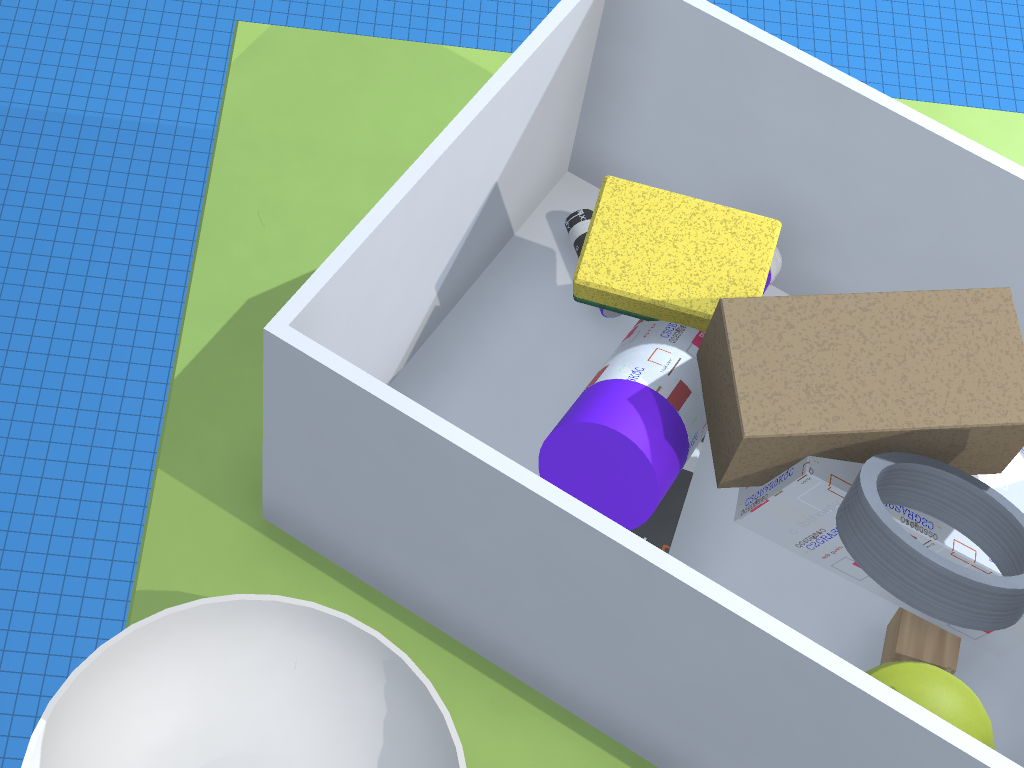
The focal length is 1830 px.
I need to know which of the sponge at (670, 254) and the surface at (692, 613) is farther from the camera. the sponge at (670, 254)
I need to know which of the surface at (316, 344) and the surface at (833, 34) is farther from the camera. the surface at (833, 34)
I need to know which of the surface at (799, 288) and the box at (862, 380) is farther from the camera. the surface at (799, 288)
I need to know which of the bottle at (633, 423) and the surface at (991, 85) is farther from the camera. the surface at (991, 85)
